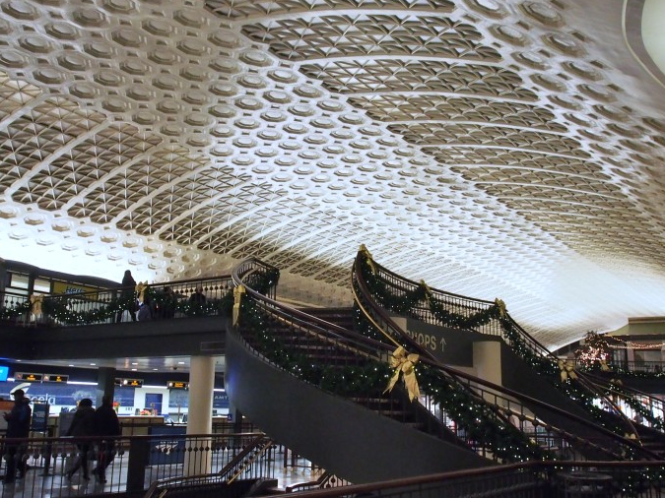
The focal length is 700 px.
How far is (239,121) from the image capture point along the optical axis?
2834cm

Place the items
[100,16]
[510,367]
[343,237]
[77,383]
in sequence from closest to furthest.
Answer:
[510,367] → [100,16] → [77,383] → [343,237]

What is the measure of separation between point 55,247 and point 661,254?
105ft

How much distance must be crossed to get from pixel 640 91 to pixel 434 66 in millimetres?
7495

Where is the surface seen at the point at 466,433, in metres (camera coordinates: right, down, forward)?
(1.83, 2.53, 9.66)

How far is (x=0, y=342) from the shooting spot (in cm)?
1987

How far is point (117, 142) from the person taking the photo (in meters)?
30.5

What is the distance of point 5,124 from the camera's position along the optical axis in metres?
27.2

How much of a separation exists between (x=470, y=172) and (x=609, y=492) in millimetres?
25857

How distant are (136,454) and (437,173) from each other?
74.8ft

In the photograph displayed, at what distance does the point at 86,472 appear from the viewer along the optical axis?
13.3 m

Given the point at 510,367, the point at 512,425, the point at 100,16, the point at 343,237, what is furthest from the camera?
the point at 343,237

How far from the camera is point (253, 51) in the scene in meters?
22.8

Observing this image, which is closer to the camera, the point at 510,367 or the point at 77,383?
the point at 510,367

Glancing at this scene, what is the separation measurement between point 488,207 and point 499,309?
63.3ft

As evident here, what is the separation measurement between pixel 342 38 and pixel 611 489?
1730cm

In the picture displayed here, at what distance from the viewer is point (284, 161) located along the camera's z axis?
3261 centimetres

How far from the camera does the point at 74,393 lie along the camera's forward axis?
2866cm

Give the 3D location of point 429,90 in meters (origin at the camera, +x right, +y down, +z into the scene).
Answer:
(3.34, -5.52, 24.31)

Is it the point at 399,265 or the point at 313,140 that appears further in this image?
the point at 399,265

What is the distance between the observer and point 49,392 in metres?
27.8

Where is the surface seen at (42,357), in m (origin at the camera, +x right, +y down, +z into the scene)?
(-8.68, 3.26, 20.76)

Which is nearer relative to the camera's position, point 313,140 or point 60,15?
point 60,15
